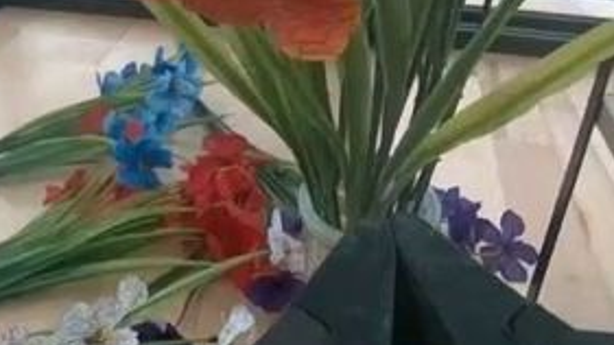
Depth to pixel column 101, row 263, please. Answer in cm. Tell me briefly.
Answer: Around 38 centimeters.
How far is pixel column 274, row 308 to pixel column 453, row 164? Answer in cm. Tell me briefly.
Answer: Somewhere around 21 centimeters.
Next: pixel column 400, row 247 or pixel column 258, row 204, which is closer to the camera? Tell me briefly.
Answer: It looks like pixel column 400, row 247 is nearer.
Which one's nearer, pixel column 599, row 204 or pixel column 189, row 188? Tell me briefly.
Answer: Pixel column 189, row 188 is the nearer one.
